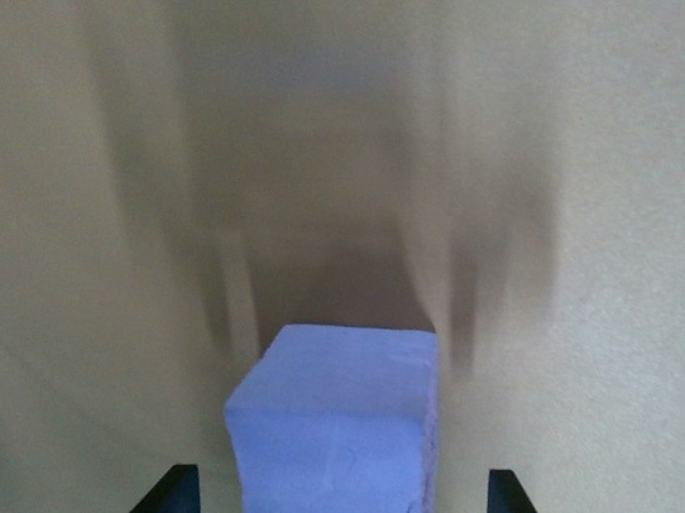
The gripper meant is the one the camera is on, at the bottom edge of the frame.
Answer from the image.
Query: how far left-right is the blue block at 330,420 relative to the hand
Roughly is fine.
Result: 2 millimeters to the left.
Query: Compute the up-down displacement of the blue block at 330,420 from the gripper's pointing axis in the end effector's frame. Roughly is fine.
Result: 34 millimeters up.
